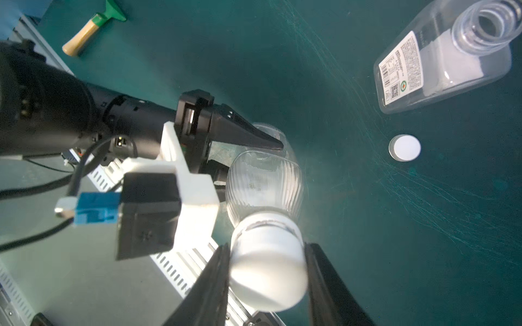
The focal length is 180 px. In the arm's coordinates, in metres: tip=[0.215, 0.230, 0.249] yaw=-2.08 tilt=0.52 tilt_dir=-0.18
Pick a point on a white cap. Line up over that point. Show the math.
White cap: at (268, 271)
Going straight down, the gripper lands at: (271, 258)
Gap right in the image ≈ -0.001 m
Gap up in the image ≈ 0.000 m
Image right, in the arm's axes = (cos(yaw), sin(yaw)) = (cos(-2.08), sin(-2.08)) = (-0.487, -0.873)
Image up, in the arm's axes = (-sin(yaw), cos(yaw)) = (0.873, -0.487)
Move = gap right × image right + gap up × image up = -0.001 × (-0.487, -0.873) + 0.000 × (0.873, -0.487) = (0.000, 0.001) m
Target = tip + move = (0.215, 0.230) + (0.000, 0.001) = (0.215, 0.231) m
Distance to move = √(0.000² + 0.001²) = 0.001 m
Lined up before moving (within 0.02 m)? 0.001 < 0.02, so yes
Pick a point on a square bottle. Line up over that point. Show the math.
Square bottle: at (440, 64)
Going straight down, the gripper lands at: (271, 258)
Gap right in the image ≈ 0.146 m
Gap up in the image ≈ 0.132 m
Image right, in the arm's axes = (cos(yaw), sin(yaw)) = (cos(-2.08), sin(-2.08)) = (-0.487, -0.873)
Image up, in the arm's axes = (-sin(yaw), cos(yaw)) = (0.873, -0.487)
Move = gap right × image right + gap up × image up = 0.146 × (-0.487, -0.873) + 0.132 × (0.873, -0.487) = (0.044, -0.192) m
Target = tip + move = (0.215, 0.230) + (0.044, -0.192) = (0.259, 0.038) m
Distance to move = √(0.044² + (-0.192)²) = 0.197 m
Lined up before moving (within 0.02 m)? 0.197 ≥ 0.02, so no
